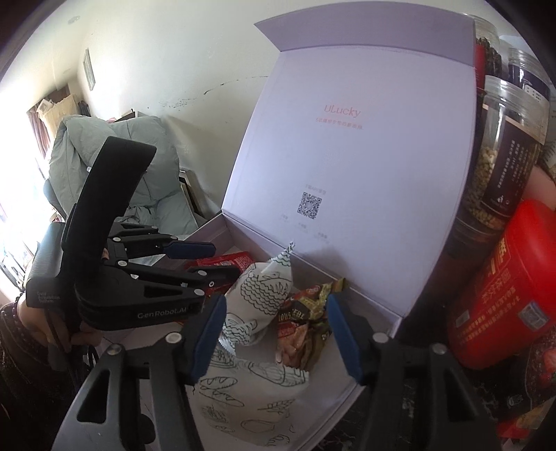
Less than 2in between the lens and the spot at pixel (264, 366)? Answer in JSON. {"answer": false}
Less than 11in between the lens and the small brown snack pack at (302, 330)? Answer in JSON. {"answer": true}
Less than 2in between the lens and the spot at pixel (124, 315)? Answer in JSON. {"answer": false}
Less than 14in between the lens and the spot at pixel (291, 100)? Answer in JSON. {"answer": true}
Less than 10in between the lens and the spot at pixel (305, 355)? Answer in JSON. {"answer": true}
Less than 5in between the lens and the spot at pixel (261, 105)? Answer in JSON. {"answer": false}
